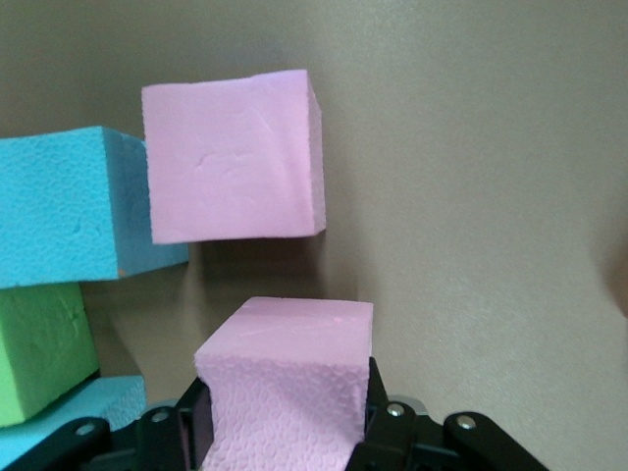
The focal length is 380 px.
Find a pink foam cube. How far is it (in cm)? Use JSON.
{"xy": [234, 146], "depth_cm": 13.7}
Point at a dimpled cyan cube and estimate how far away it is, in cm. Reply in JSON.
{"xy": [75, 213], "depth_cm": 14.4}
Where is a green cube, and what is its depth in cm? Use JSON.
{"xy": [46, 343], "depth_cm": 17.5}
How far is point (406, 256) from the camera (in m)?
0.192
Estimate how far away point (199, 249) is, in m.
0.204
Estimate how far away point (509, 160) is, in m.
0.184
